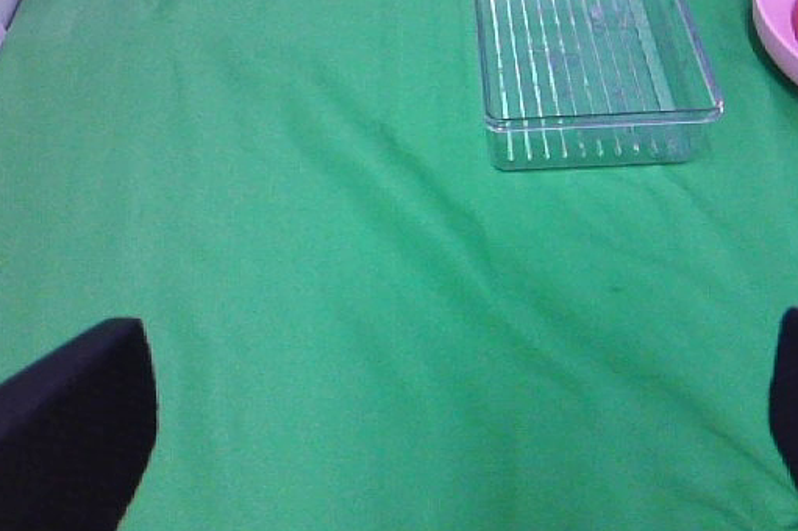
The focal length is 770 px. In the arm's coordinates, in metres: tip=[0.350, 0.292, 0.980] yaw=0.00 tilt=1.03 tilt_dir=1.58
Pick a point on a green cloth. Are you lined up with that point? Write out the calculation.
Green cloth: pixel (436, 361)
Going straight down, the gripper lands: below the picture
Error right in the picture ≈ -0.011 m
Error up in the picture ≈ 0.111 m
Picture right, in the arm's axes = (cos(yaw), sin(yaw)) = (cos(0.00), sin(0.00)) = (1.000, 0.000)
Picture up, in the arm's axes = (-sin(yaw), cos(yaw)) = (0.000, 1.000)
Move = error right * picture right + error up * picture up = -0.011 * (1.000, 0.000) + 0.111 * (0.000, 1.000) = (-0.011, 0.111) m
New position = tip + move = (0.350, 0.292) + (-0.011, 0.111) = (0.339, 0.403) m
Distance to move = sqrt((-0.011)^2 + 0.111^2) = 0.112 m
Lined up (within 0.02 m)? 0.112 >= 0.02, so no
